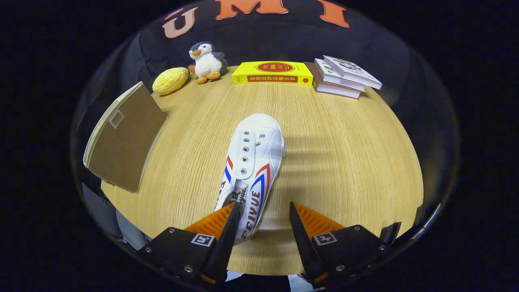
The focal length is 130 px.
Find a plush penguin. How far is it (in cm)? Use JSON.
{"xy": [206, 60], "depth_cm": 35.3}
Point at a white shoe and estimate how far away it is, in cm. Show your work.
Position in the image: (253, 162)
Edges: (223, 170), (272, 186)
Size in the image = sqrt((272 - 223)^2 + (186 - 170)^2) = 52 px
Physical size ≈ 6.8 cm
Depth = focal length * physical size / size in the image = 130 * 6.8 / 52 = 17.0 cm
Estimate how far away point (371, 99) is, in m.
0.333
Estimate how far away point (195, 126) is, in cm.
28.8
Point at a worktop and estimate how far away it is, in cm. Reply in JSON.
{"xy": [344, 162], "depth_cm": 21.0}
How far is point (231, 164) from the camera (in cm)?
16.9
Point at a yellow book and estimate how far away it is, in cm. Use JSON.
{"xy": [272, 73], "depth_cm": 34.2}
